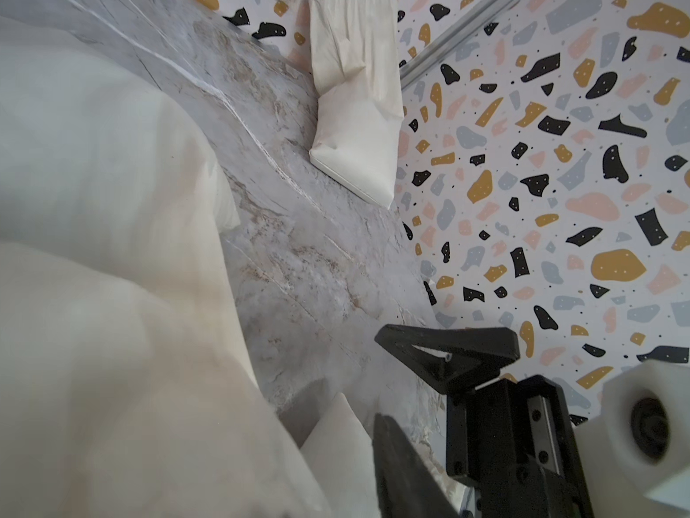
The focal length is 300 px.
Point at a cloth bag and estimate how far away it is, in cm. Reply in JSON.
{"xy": [353, 15], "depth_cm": 44.2}
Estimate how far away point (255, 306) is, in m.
0.284
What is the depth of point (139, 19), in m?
0.285
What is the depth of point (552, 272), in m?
0.558
